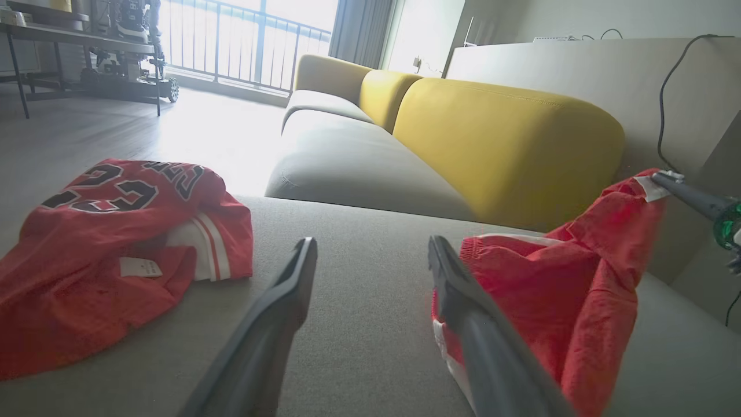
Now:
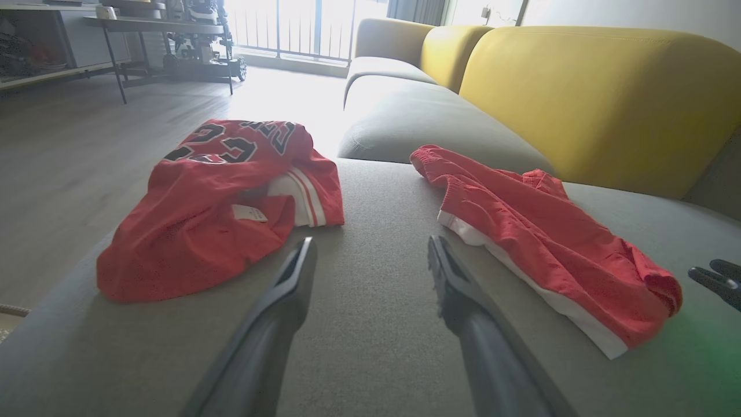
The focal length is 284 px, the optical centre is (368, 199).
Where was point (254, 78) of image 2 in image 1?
[186, 101]
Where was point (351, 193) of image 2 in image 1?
[266, 239]
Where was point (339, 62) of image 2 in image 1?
[280, 92]
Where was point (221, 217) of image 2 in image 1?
[102, 275]
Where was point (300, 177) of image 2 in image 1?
[206, 224]
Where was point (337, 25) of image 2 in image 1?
[280, 56]
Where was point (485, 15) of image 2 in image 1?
[416, 64]
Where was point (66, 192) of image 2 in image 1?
out of view
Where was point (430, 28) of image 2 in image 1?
[368, 70]
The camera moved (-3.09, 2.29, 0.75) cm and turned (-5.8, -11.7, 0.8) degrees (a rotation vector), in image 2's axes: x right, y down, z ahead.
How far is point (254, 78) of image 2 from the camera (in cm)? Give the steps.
In image 1: (186, 101)
Lens distortion: small
With the camera's turn undone = (186, 101) rotated by (5.8, 11.7, -0.8) degrees = (253, 81)
Parallax in y = 81 − 78 = 3 px, too small to triangulate
Depth by eye ≈ 265.6 cm
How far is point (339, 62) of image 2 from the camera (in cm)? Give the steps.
In image 1: (280, 92)
Lens distortion: small
With the camera's turn undone = (280, 92) rotated by (5.8, 11.7, -0.8) degrees = (337, 64)
Parallax in x = 337 − 339 = -2 px, too small to triangulate
Depth by eye ≈ 326.5 cm
